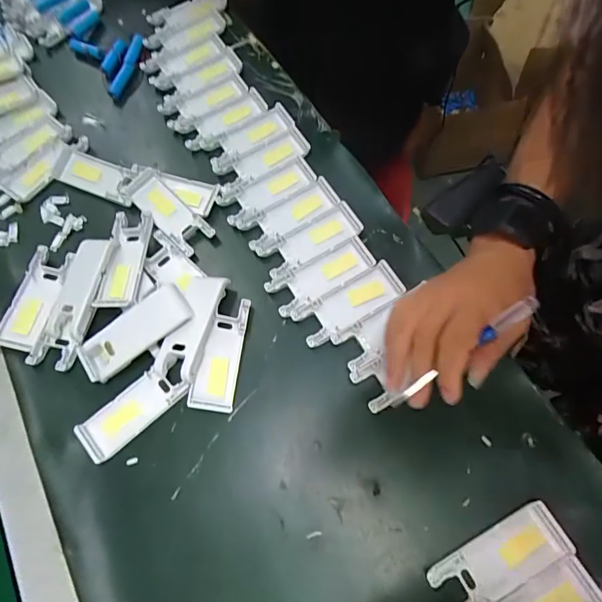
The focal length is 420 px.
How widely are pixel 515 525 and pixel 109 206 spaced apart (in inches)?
19.17

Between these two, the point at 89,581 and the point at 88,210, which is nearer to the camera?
the point at 89,581

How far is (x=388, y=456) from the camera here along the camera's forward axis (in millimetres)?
354

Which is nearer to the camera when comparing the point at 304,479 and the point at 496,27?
the point at 304,479

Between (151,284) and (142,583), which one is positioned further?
(151,284)

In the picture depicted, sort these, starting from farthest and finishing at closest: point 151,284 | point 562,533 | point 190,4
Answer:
point 190,4, point 151,284, point 562,533

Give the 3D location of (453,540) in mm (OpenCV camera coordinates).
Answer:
(119, 187, 325)

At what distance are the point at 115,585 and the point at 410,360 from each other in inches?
11.14

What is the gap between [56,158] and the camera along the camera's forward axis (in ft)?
1.563

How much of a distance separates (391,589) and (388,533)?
0.124ft

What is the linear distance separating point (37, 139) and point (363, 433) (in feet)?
1.612

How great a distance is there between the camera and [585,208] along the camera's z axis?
0.475 meters

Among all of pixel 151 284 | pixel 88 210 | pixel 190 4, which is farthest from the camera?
pixel 190 4

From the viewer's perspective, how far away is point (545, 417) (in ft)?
1.156

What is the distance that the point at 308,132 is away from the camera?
0.467 metres

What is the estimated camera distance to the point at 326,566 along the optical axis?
32.8 centimetres

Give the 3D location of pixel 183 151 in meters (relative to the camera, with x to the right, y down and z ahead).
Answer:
(-0.136, -0.172, 0.480)

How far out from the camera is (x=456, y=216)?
13.84 inches

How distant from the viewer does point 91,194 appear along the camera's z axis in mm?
466

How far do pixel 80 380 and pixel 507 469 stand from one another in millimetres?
379

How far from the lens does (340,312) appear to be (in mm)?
396

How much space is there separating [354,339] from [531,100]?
3.592 ft

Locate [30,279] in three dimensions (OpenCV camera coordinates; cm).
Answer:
(-27.0, -2.1, 41.6)
